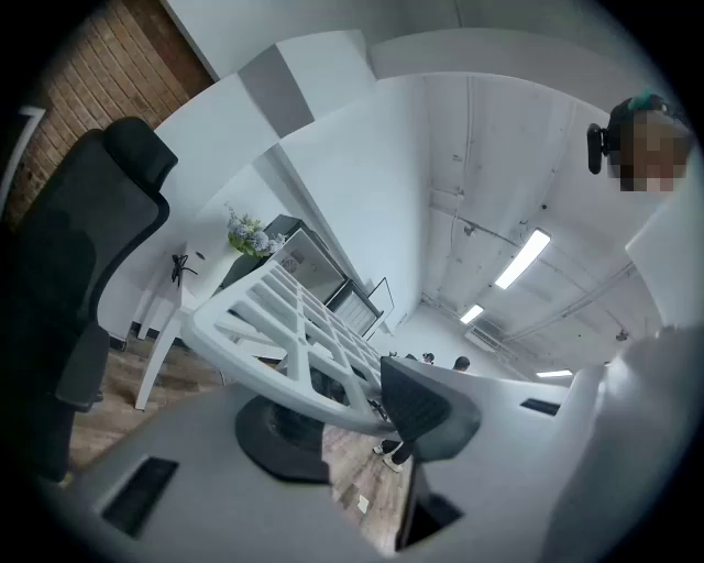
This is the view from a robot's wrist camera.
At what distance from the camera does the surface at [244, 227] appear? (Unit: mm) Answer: It's about 426 millimeters away.
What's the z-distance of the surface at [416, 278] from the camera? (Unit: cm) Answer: That's 309.9 centimeters.
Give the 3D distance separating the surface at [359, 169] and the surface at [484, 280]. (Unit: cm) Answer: Around 261.4 centimeters, point to point.
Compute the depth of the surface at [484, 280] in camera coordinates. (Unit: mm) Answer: Roughly 2330 millimeters from the viewpoint.
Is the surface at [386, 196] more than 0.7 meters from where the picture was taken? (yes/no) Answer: Yes.
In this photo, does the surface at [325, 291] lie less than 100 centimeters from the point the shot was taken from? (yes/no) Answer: Yes.
